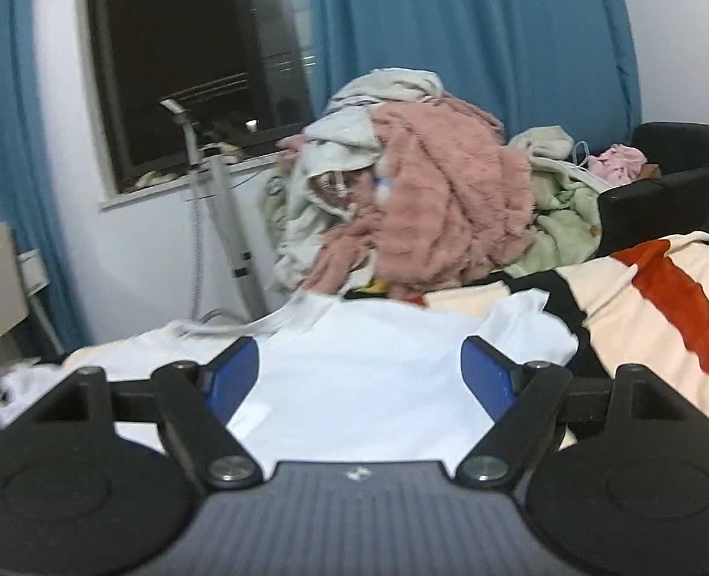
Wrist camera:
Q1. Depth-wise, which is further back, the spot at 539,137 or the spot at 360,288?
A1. spot at 539,137

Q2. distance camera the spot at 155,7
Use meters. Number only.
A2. 1.46

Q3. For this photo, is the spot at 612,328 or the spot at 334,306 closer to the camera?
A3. spot at 612,328

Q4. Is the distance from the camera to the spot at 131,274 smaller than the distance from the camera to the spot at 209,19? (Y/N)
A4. N.

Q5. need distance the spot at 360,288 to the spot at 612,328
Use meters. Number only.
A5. 0.77

